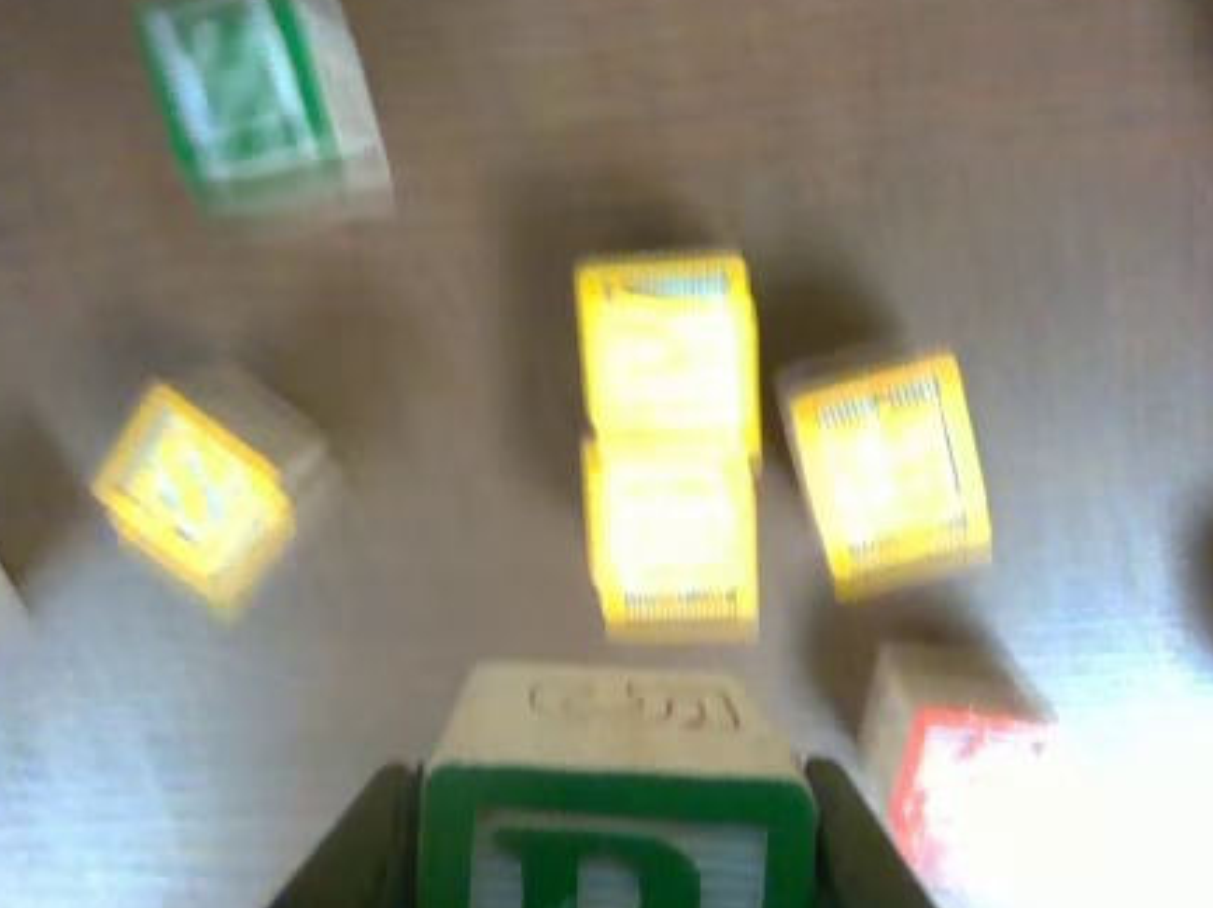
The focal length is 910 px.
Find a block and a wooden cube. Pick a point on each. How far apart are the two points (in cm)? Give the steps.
Block: pixel (617, 805), depth ≈ 7.1 cm
Wooden cube: pixel (214, 475), depth ≈ 18.5 cm
Offset in the image plane ≈ 7.9 cm
Depth offset = 18.5 - 7.1 = 11.4 cm
Straight-line distance = sqrt(offset in the image plane^2 + depth offset^2) = sqrt(7.9^2 + 11.4^2) = 13.9 cm
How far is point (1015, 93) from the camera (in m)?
0.178
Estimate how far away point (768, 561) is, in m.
0.207
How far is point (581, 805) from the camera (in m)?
0.071
